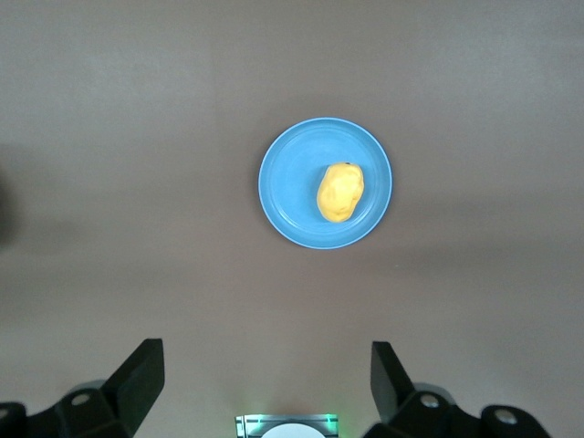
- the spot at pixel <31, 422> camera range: 10.2 cm.
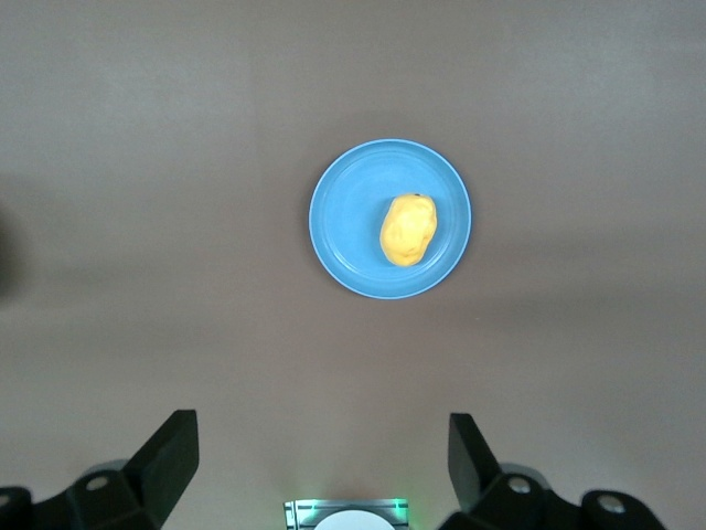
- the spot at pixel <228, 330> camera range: 59.1 cm.
